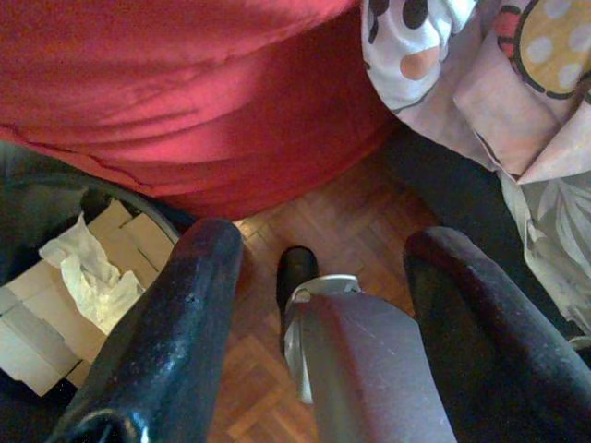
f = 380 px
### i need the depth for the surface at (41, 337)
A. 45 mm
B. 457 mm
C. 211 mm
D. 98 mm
B

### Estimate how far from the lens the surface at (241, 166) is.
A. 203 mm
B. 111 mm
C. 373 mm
C

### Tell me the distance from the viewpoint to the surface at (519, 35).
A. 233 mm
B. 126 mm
A

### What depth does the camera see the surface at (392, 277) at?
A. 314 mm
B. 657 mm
B

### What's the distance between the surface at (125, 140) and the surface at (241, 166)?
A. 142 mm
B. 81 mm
A

